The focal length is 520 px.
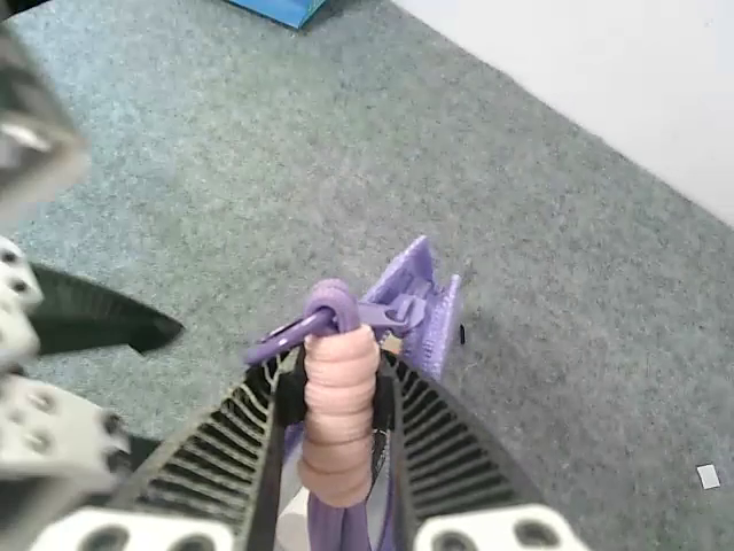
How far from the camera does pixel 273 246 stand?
0.420 meters

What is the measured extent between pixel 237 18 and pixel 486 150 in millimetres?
303

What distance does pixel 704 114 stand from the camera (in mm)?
411

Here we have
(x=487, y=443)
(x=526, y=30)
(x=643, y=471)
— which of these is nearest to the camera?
(x=487, y=443)

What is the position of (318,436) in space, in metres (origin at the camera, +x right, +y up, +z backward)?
(-0.010, -0.040, -0.125)

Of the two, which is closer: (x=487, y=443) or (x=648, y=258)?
(x=487, y=443)

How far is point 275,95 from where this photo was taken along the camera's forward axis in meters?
0.500

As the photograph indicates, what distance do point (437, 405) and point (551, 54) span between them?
452 mm

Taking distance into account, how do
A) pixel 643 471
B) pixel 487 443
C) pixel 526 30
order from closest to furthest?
pixel 487 443 → pixel 643 471 → pixel 526 30

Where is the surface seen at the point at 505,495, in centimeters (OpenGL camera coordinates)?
(2.3, -3.6, -8.3)

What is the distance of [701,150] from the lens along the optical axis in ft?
1.404

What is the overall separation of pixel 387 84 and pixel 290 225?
184 mm

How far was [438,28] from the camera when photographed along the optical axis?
1.763 ft

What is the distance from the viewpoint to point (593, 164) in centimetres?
45.7

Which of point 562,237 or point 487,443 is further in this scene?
point 562,237

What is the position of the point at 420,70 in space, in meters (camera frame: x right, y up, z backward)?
(0.058, 0.198, -0.517)

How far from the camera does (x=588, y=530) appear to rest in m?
0.317

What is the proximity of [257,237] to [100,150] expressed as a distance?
0.573 feet

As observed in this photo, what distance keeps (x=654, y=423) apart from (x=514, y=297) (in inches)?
4.80

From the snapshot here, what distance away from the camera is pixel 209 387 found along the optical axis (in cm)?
36.3

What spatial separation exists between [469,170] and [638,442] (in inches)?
9.65

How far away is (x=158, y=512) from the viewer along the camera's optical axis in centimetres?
8.0
